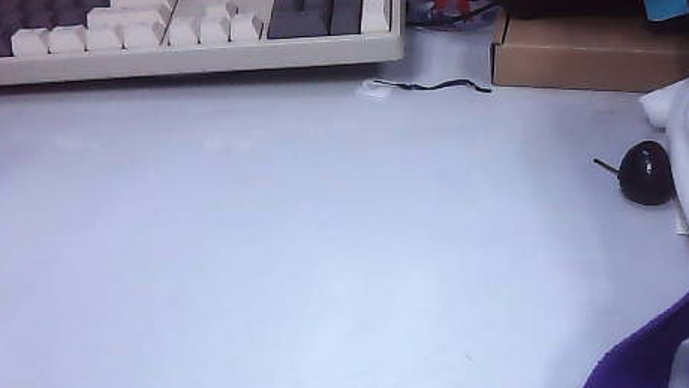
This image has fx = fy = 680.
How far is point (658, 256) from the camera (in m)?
0.318
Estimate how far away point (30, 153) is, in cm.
40.0
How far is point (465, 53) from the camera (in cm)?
47.5
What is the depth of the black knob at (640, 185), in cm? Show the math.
Physical size ≈ 3.0 cm
Endpoints: (627, 150), (649, 206)
Apparent size = √((649 - 627)² + (206 - 150)²) = 60 px
Depth = focal length · physical size / apparent size = 680 · 3.0 / 60 = 34.0 cm
